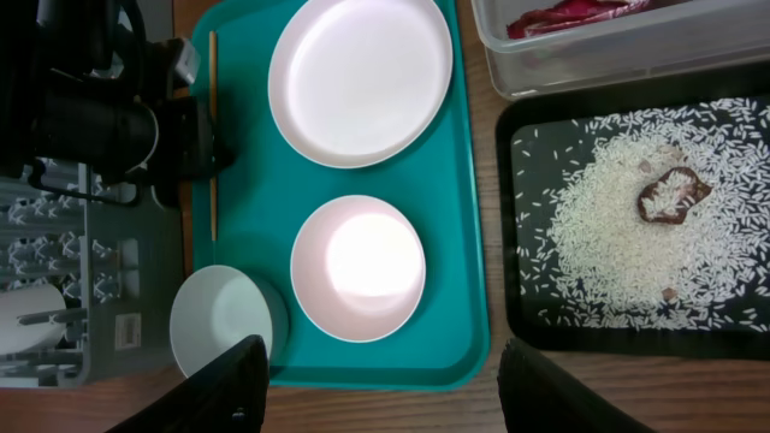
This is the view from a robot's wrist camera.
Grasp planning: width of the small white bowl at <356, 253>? About 116 millimetres, judging by the image.
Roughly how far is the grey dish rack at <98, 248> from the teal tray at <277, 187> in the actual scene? About 174 millimetres.
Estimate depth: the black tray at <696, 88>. About 284 millimetres from the camera.
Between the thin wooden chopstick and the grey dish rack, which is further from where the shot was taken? The thin wooden chopstick is more distant.
